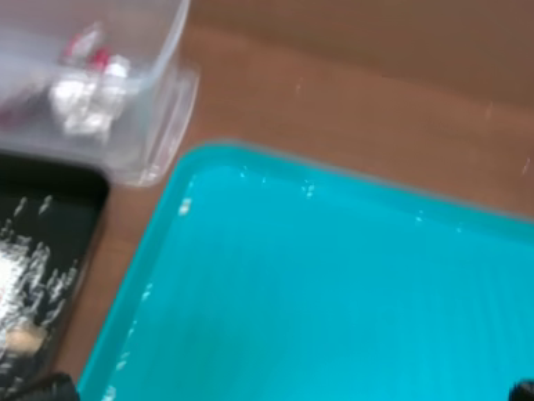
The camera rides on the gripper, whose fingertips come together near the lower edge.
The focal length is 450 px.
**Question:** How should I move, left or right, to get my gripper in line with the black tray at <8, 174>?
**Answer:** left

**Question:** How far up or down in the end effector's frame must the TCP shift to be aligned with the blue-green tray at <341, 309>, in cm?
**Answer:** 13.5 centimeters down

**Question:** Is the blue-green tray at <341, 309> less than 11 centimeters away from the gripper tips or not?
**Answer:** nope

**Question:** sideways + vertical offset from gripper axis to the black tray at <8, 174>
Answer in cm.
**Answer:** 22.2 centimeters left; 3.5 centimeters down

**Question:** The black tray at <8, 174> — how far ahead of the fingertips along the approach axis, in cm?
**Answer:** ~26.1 centimeters

